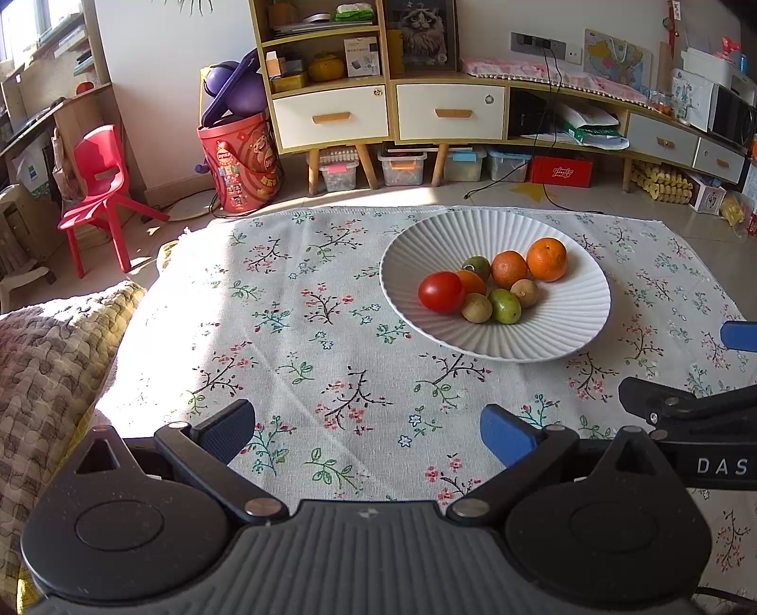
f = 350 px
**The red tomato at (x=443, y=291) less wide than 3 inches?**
yes

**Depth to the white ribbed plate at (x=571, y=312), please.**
approx. 10.6 inches

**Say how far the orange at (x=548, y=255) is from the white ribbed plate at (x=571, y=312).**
approx. 2.2 inches

